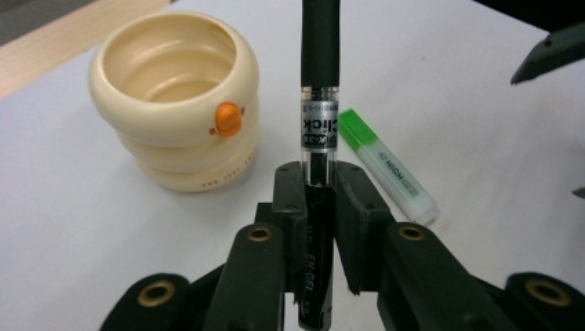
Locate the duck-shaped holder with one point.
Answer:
(174,97)

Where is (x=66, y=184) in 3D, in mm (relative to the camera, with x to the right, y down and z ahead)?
(-180, 14, 237)

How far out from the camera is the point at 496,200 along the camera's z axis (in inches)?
10.29

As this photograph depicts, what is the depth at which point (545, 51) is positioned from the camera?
0.143m

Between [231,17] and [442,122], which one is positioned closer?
[442,122]

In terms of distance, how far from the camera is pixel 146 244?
0.717 ft

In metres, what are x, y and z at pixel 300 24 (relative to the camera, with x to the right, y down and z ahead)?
(0.009, -0.171, 0.360)

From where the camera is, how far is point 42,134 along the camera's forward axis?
25.7cm

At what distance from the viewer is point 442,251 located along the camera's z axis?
0.204 feet

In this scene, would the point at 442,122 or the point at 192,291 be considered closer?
the point at 192,291

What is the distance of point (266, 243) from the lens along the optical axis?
6.6 centimetres

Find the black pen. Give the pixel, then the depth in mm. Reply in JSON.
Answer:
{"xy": [318, 104], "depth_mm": 88}

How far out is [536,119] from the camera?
31.2cm

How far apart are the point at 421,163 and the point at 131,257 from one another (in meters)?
0.251

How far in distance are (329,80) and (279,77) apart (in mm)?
236

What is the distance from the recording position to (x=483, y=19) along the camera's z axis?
0.389 metres

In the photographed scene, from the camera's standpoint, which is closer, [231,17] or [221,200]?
[221,200]

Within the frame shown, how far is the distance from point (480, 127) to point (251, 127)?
0.772 ft

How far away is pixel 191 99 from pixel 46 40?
30.7cm
